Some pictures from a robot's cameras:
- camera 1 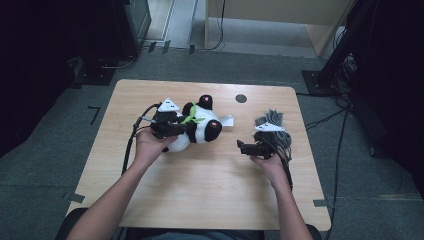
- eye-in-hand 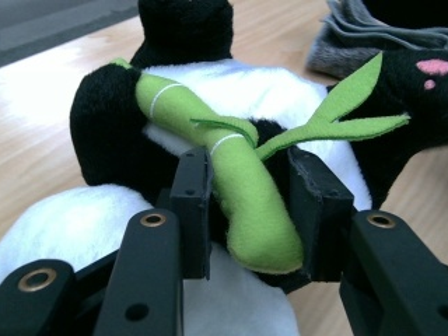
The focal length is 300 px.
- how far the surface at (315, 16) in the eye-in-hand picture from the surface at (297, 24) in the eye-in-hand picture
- 4.3 cm
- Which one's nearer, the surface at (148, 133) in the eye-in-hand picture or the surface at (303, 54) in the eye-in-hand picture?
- the surface at (148, 133) in the eye-in-hand picture
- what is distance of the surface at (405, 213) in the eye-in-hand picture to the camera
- 26.3 cm
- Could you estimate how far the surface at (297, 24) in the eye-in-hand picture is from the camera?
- 42.4 cm
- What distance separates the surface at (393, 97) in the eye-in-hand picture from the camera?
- 10.3 cm
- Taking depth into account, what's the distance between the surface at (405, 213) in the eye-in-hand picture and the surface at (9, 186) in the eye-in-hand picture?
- 32.8 cm
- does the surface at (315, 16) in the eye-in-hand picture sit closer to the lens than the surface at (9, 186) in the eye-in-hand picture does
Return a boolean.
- false
